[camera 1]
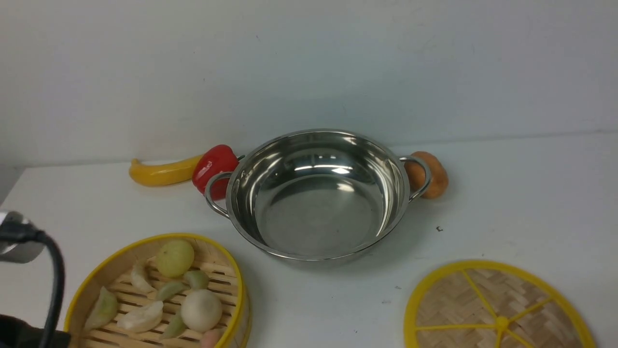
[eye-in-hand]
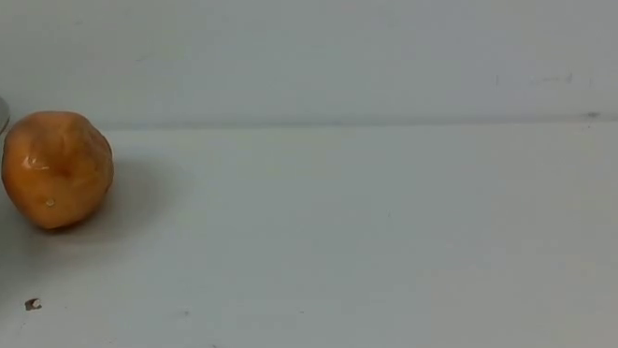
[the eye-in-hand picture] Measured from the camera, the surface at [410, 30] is 55.5 cm away.
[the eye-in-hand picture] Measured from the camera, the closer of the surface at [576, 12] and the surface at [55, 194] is the surface at [55, 194].
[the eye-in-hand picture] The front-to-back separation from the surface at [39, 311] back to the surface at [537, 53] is 19.1 cm.
